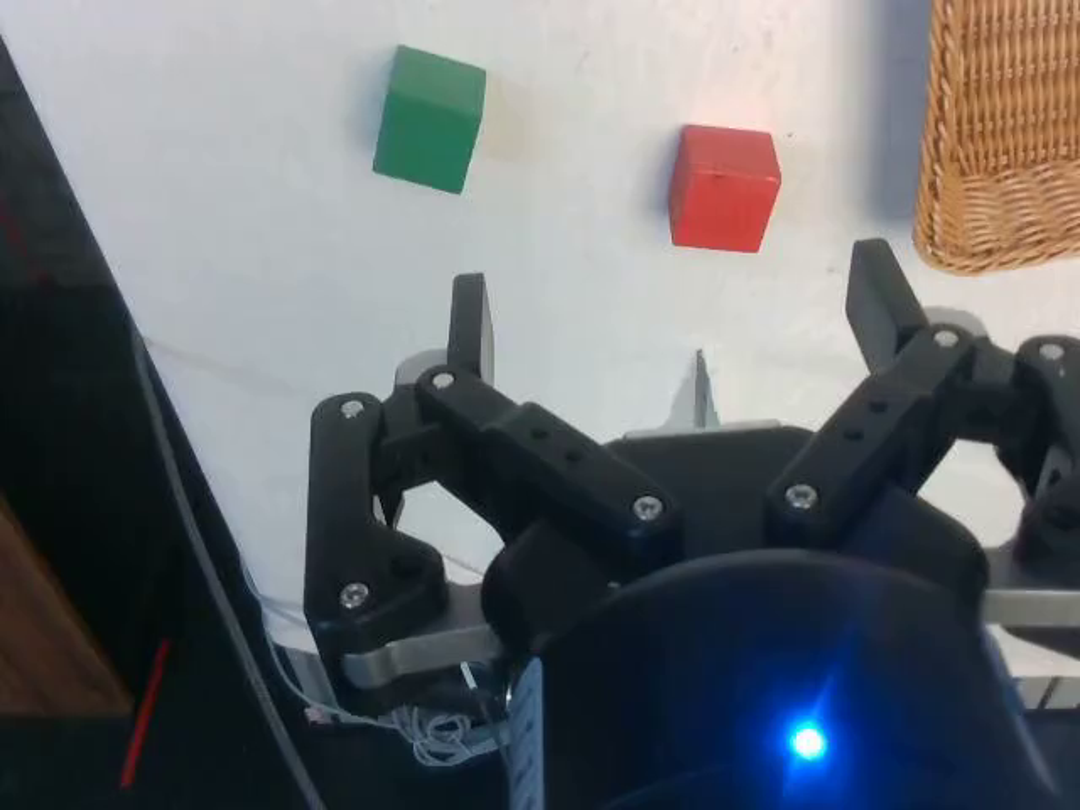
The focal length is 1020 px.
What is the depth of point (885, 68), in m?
0.55
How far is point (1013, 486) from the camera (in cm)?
79.6
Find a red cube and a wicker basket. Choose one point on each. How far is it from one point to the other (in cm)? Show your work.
Red cube: at (724, 188), depth ~ 55.2 cm
Wicker basket: at (996, 137), depth ~ 56.4 cm
Offset across the image ~ 15.2 cm
Depth offset = 56.4 - 55.2 = 1.2 cm
Straight-line distance = sqrt(offset across the image**2 + depth offset**2) = sqrt(15.2**2 + 1.2**2) = 15.2 cm
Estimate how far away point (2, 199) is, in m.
1.32
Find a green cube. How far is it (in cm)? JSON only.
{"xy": [431, 118], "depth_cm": 52.6}
